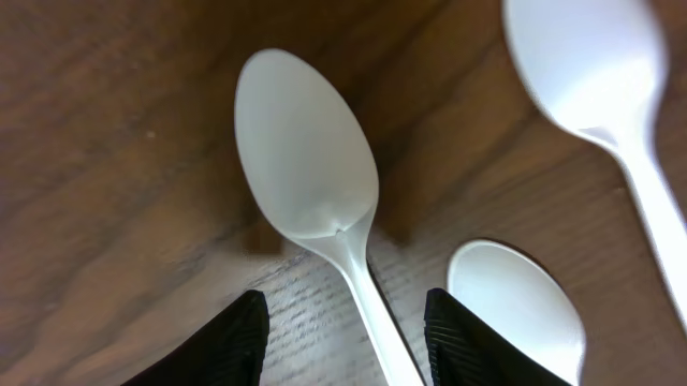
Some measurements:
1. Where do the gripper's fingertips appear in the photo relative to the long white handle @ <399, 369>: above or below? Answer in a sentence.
In the photo, the gripper's fingertips are above the long white handle @ <399, 369>.
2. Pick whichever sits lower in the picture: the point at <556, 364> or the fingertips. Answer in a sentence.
In the picture, the point at <556, 364> appears lower than the fingertips.
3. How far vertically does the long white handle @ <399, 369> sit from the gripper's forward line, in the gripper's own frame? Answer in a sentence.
Viewed through the wrist-mounted camera, the long white handle @ <399, 369> is displaced vertically from the gripper's boresight by 1.5 inches down.
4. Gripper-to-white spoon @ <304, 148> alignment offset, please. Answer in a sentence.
Aiming the tool tip at the white spoon @ <304, 148> without moving forward requires 0.4 inches left and 1.6 inches up.
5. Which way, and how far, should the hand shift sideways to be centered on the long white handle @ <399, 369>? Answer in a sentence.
In the left-right direction, the long white handle @ <399, 369> is displaced from the claw by 0.8 inches right.
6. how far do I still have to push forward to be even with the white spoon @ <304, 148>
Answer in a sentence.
Along the gripper's pointing direction, the white spoon @ <304, 148> lies ahead of the fingertips by 1.1 inches.
